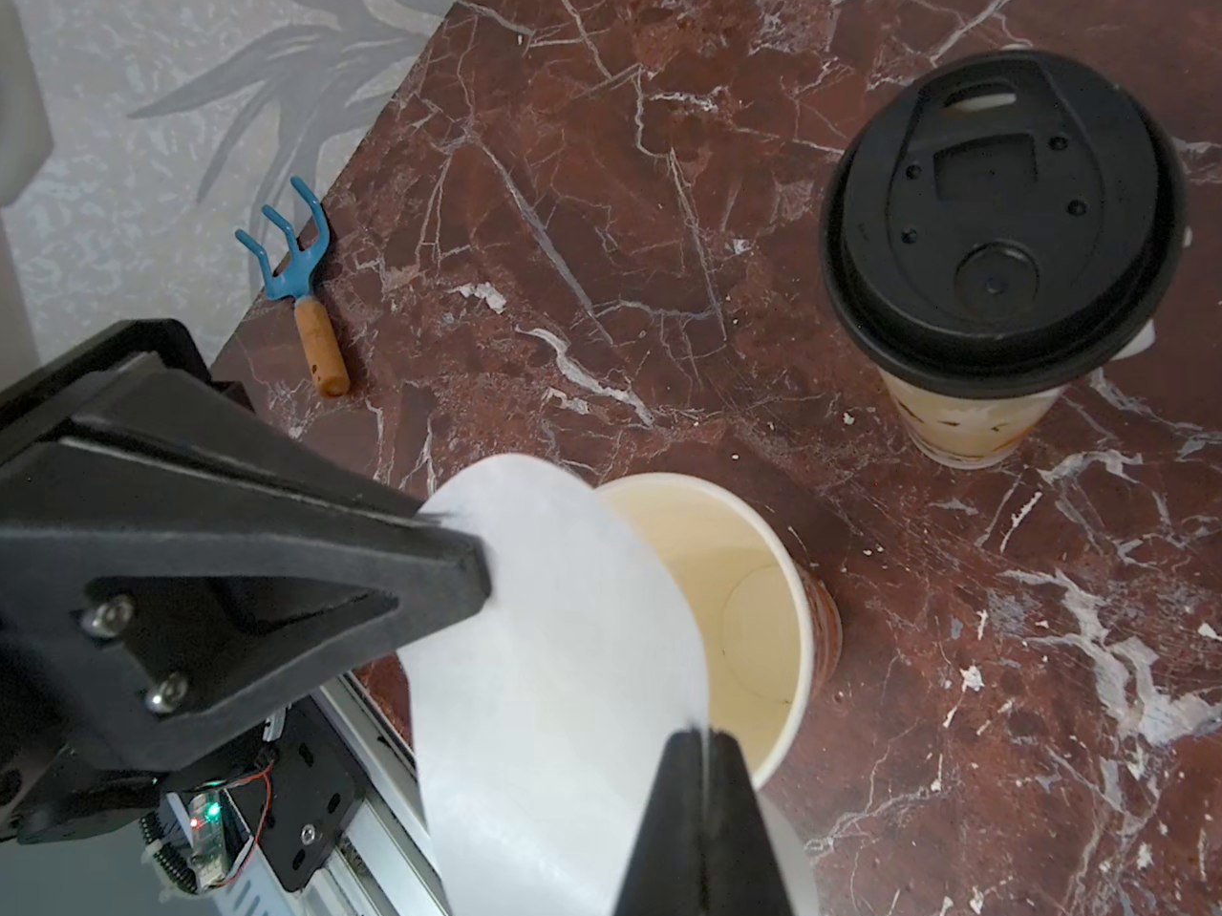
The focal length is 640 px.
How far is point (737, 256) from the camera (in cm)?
39.9
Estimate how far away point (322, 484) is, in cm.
12.6
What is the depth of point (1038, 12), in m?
0.374
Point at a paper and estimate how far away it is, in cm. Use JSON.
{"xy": [555, 688], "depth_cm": 12.5}
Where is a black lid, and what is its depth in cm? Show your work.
Location: (1007, 182)
Endpoints: (893, 100), (1112, 356)
Span in the image = √((1112 - 893)² + (356 - 100)²) = 337 px
True span ≈ 8.2 cm
Depth = focal length · true span / span in the image = 640 · 8.2 / 337 = 15.6 cm
